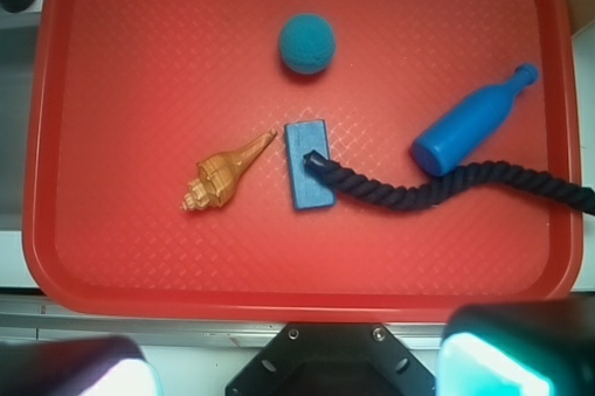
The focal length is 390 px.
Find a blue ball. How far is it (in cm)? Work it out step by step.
Position in the image: (308, 43)
Opposite edges: (308, 14), (308, 75)
Apparent size = 75 - 14 = 61 px
True size ≈ 4.1 cm
Distance = focal length × true size / apparent size = 390 × 4.1 / 61 = 26.2 cm
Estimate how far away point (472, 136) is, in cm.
26.9
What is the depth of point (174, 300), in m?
0.28
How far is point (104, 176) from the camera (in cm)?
28.7
